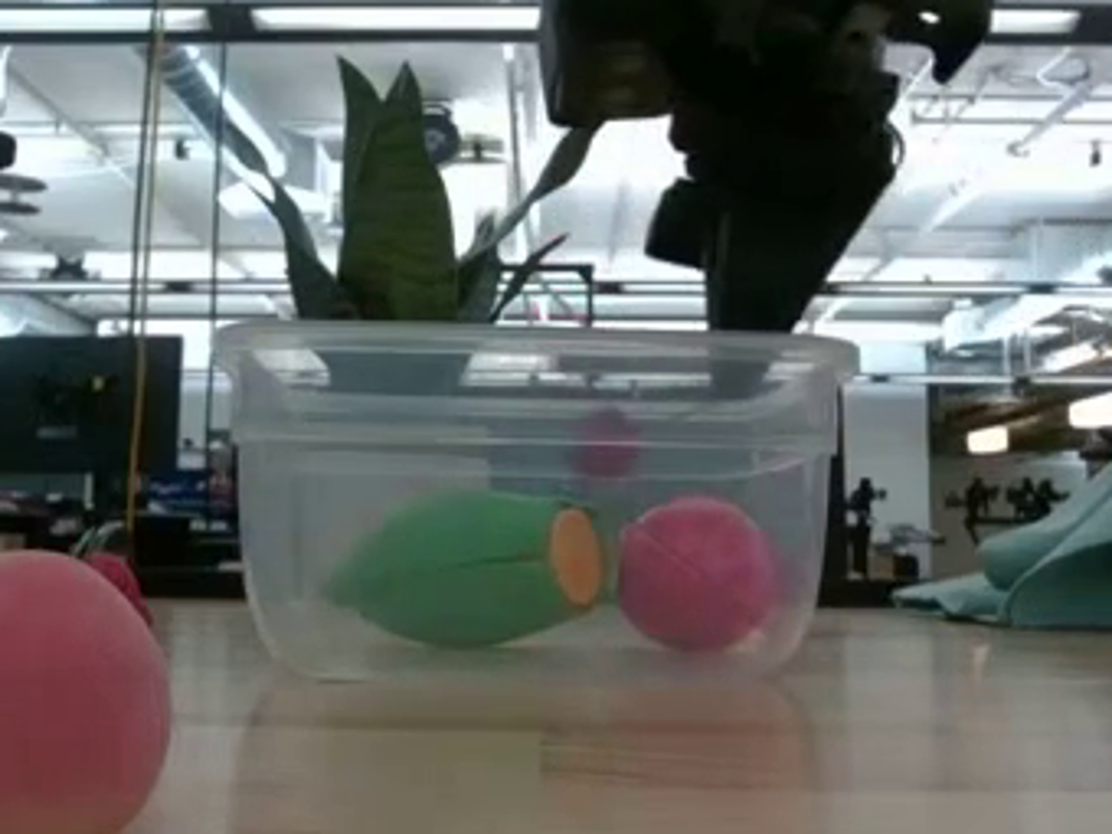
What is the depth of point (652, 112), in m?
0.37
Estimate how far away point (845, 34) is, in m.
0.28
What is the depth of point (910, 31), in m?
0.29
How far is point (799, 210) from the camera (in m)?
0.32
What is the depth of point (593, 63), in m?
0.33
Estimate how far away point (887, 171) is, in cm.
30.8
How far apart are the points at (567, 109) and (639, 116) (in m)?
0.03
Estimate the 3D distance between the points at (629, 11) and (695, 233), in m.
0.07
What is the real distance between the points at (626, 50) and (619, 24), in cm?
0.8
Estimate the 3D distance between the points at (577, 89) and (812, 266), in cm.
9.7
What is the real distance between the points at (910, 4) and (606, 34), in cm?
9.8
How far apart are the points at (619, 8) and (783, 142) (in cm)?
6.4
